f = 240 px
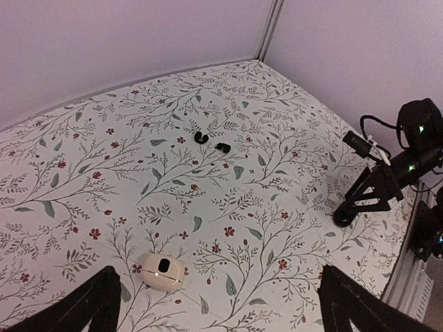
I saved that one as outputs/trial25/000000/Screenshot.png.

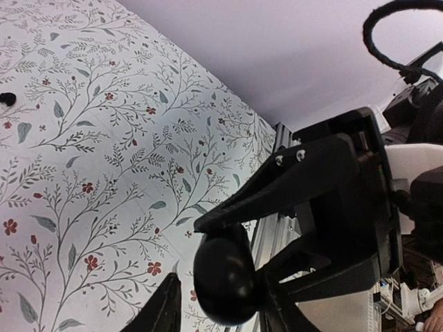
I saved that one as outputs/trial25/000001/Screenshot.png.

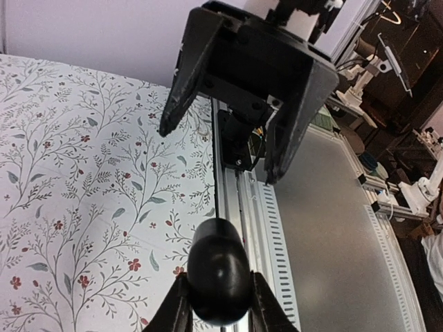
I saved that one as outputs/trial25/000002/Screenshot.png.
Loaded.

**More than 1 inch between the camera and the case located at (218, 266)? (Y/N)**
Y

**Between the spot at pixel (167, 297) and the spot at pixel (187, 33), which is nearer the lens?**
The spot at pixel (167, 297) is closest.

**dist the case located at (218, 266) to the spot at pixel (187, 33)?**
4.5 inches

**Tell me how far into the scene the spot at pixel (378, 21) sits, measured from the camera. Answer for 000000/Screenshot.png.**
Roughly 19.2 inches from the viewpoint.

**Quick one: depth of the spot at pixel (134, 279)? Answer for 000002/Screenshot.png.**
Around 10.7 inches.

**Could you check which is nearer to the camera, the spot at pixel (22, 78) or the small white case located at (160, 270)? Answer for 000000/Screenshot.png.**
The small white case located at (160, 270) is in front.

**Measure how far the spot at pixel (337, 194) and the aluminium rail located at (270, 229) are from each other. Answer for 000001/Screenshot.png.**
They're about 12.1 inches apart.

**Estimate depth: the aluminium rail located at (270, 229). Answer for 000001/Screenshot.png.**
16.0 inches or so.

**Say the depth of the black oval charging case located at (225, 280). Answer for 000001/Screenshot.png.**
Maybe 3.1 inches.

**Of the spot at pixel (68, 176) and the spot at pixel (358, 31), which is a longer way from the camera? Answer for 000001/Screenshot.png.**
I'd go with the spot at pixel (358, 31).

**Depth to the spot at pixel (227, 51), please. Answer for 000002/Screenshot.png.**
It's about 6.2 inches away.

